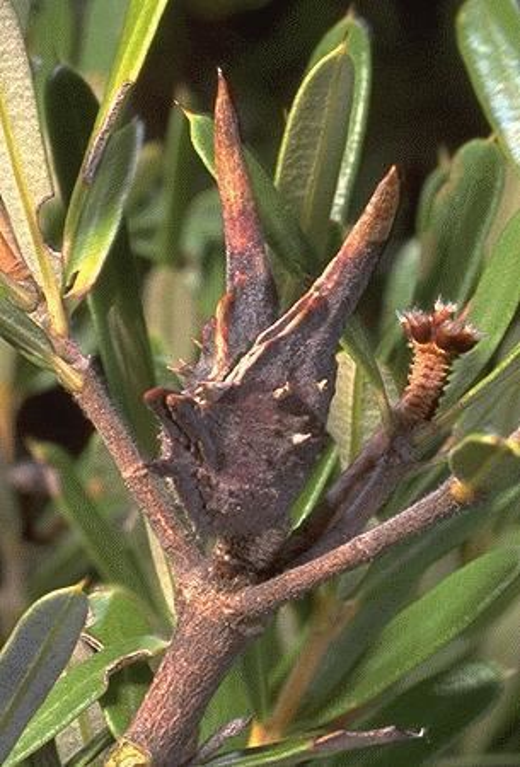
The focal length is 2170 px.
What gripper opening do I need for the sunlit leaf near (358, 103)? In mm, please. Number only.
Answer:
8
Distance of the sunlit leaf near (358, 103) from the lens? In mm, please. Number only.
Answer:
232
